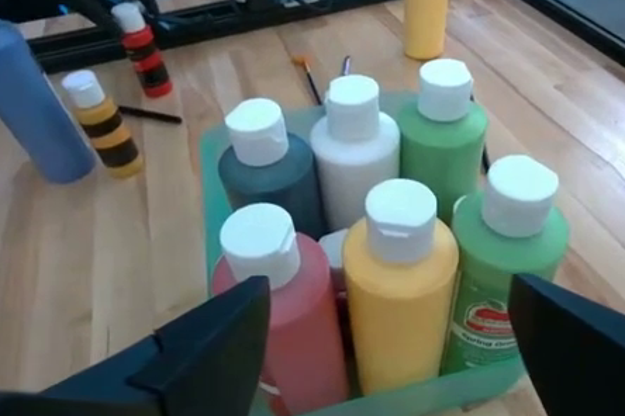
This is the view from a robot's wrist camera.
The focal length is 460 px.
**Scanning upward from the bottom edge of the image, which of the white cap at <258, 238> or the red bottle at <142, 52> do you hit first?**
The white cap

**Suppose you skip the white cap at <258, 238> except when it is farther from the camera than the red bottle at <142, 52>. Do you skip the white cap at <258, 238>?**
Yes

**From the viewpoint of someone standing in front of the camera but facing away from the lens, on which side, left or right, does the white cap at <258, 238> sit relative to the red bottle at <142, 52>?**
Right

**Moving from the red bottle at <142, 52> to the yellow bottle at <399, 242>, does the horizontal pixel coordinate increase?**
Yes

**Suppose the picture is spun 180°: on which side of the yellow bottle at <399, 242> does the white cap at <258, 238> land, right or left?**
Right

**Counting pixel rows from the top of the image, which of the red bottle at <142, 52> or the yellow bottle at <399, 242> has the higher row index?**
The yellow bottle

